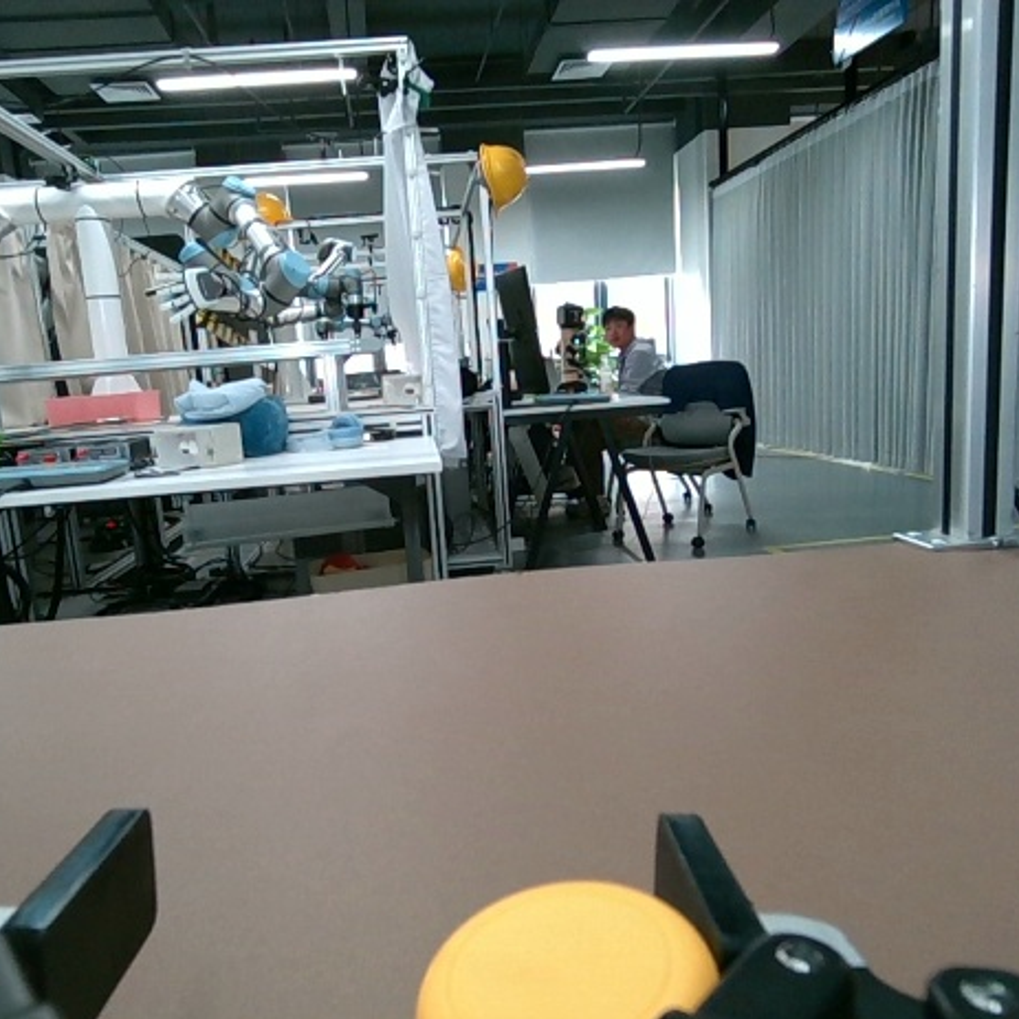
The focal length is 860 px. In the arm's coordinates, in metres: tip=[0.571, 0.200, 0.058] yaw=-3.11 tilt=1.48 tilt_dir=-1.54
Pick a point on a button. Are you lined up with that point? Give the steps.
Button: pixel (566, 969)
Spot straight below the gripper: below the image
Gap right in the image ≈ 0.025 m
Gap up in the image ≈ -0.049 m (measured in the arm's xy plane; from this camera angle, the point appears above the landing spot)
Image right, in the arm's axes = (cos(yaw), sin(yaw)) = (cos(-3.11), sin(-3.11)) = (-1.000, -0.032)
Image up, in the arm's axes = (-sin(yaw), cos(yaw)) = (0.032, -1.000)
Move = gap right · image right + gap up · image up = 0.025 · (-1.000, -0.032) + (-0.049) · (0.032, -1.000) = (-0.027, 0.048) m
Goal = tip + move = (0.571, 0.200) + (-0.027, 0.048) = (0.544, 0.248) m
Distance to move = √((-0.027)² + 0.048²) = 0.055 m
Lined up (within 0.02 m)? 0.055 ≥ 0.02, so no
